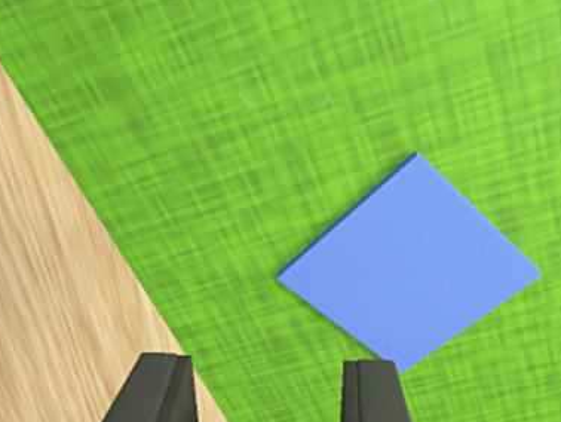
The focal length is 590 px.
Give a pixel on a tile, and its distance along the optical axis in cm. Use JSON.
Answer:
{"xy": [408, 265], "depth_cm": 20.6}

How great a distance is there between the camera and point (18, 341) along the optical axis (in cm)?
24.1

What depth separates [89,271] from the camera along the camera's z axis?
0.727 ft

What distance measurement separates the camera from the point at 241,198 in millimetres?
202

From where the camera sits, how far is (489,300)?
0.211 meters

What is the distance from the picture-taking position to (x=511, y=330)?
22.2 cm

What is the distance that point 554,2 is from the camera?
164 mm

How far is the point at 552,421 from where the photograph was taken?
245mm
